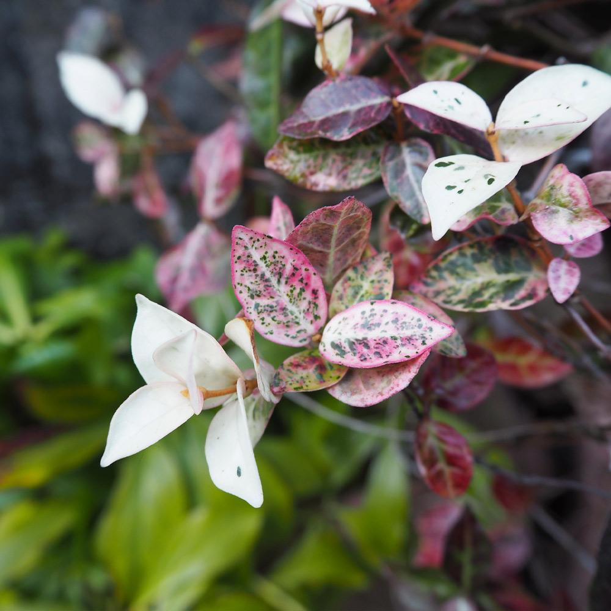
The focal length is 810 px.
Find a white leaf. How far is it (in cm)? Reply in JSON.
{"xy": [233, 452], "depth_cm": 18.6}
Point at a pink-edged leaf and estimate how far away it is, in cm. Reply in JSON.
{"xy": [380, 333], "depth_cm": 19.0}
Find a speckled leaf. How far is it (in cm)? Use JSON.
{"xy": [486, 276], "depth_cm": 21.3}
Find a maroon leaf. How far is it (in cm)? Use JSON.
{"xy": [339, 109], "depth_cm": 21.8}
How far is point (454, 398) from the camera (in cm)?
24.6
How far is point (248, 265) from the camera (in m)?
0.195
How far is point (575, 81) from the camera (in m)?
0.198
